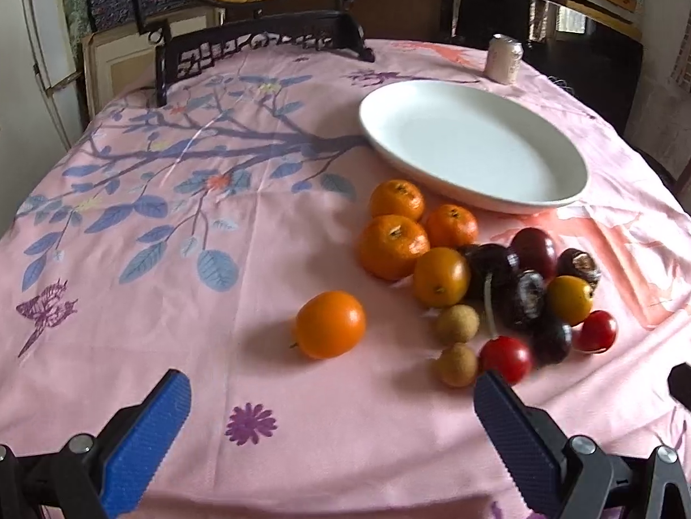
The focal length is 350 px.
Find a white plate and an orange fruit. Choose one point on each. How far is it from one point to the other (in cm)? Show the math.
White plate: pixel (476, 146), depth ≈ 34.2 cm
Orange fruit: pixel (329, 327), depth ≈ 17.9 cm
Offset in the image plane ≈ 23.2 cm
Depth offset = 34.2 - 17.9 = 16.3 cm
Straight-line distance = sqrt(offset in the image plane^2 + depth offset^2) = sqrt(23.2^2 + 16.3^2) = 28.4 cm
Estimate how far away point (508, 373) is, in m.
0.16
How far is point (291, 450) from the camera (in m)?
0.16
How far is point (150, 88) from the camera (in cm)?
50.2
